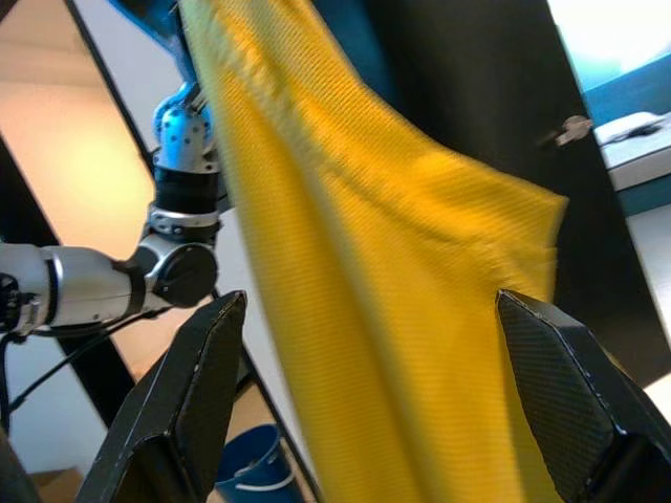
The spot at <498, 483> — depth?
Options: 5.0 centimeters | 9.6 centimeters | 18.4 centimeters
9.6 centimeters
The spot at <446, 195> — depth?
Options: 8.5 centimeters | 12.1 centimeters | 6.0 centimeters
12.1 centimeters
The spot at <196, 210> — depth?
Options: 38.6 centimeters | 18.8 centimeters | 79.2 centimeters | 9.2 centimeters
38.6 centimeters
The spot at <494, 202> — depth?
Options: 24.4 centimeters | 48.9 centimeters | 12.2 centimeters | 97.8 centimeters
12.2 centimeters
